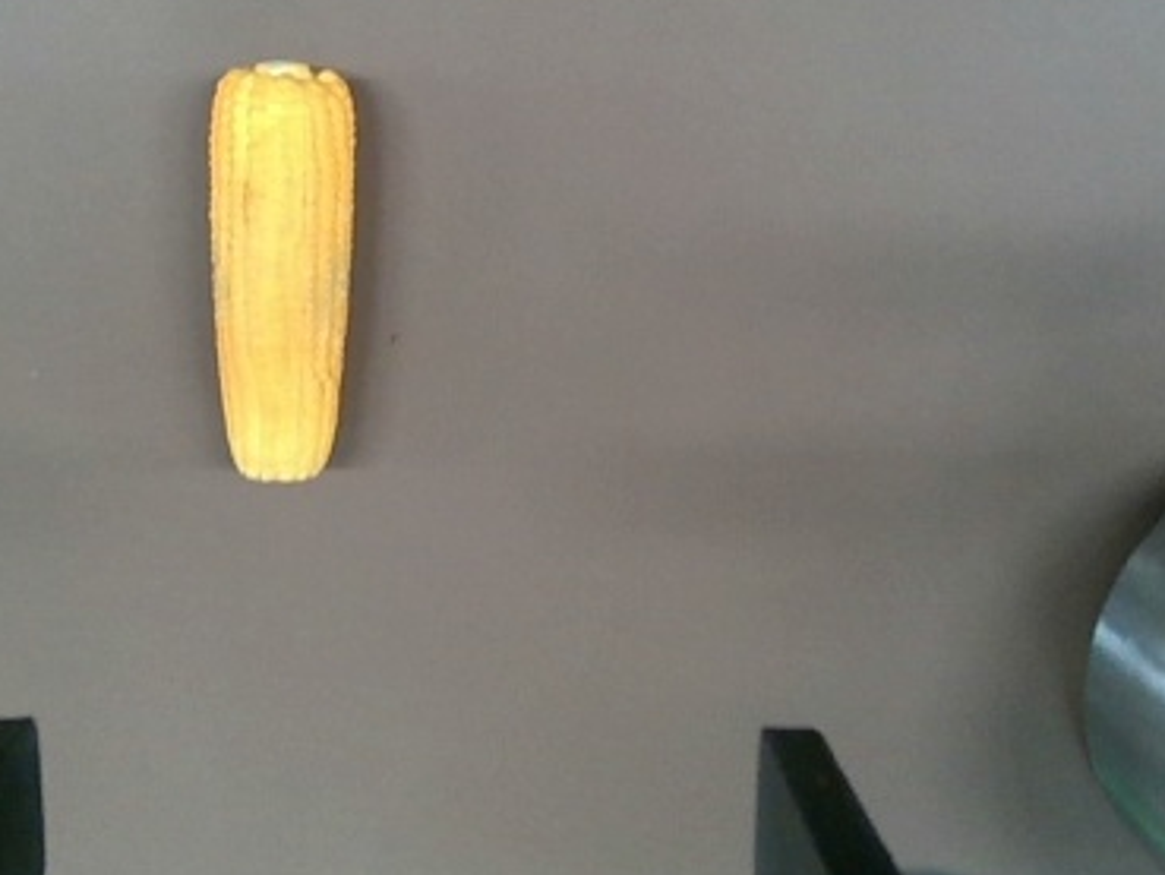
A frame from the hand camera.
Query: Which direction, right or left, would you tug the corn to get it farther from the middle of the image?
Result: Left.
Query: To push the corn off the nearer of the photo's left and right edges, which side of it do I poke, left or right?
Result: Right.
